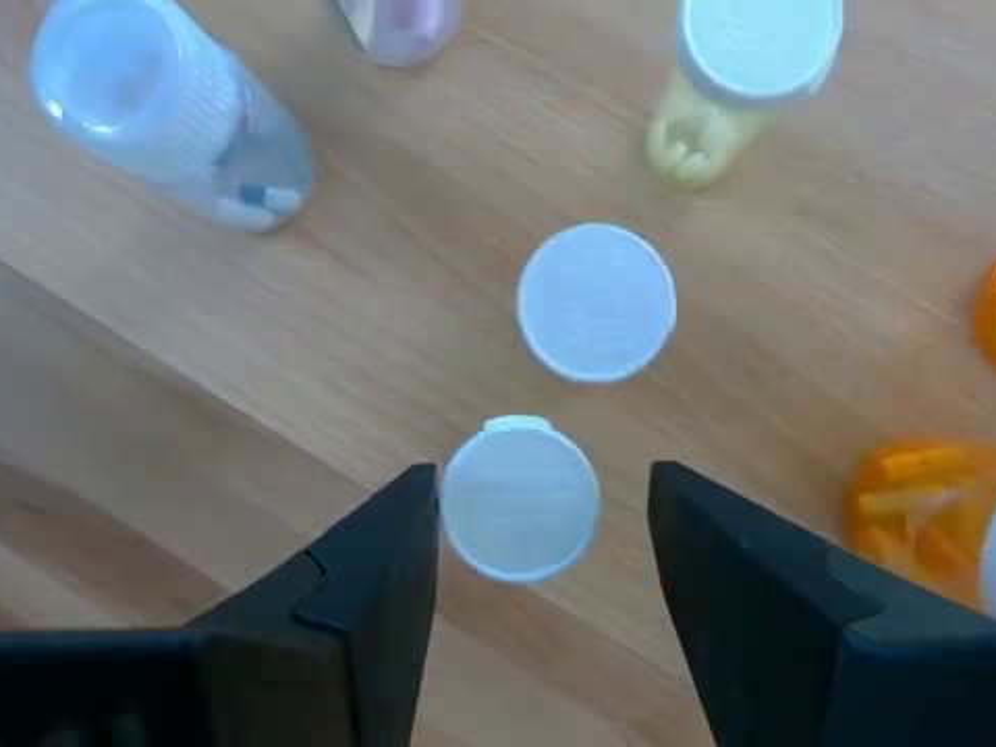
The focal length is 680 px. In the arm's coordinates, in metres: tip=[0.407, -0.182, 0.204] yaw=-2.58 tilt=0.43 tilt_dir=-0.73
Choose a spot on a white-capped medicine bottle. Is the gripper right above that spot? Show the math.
White-capped medicine bottle: at (519, 499)
Where the gripper would land: (556, 489)
Error right in the image ~ -0.003 m
Error up in the image ~ 0.002 m
Image right, in the arm's axes = (cos(yaw), sin(yaw)) = (cos(-2.58), sin(-2.58)) = (-0.846, -0.533)
Image up, in the arm's axes = (-sin(yaw), cos(yaw)) = (0.533, -0.846)
Move = error right * image right + error up * image up = -0.003 * (-0.846, -0.533) + 0.002 * (0.533, -0.846) = (0.004, 0.000) m
New position = tip + move = (0.407, -0.182) + (0.004, 0.000) = (0.411, -0.182) m
Distance to move = sqrt(0.004**2 + 0.000**2) = 0.004 m
Lined up (within 0.02 m)? 0.004 < 0.02, so yes
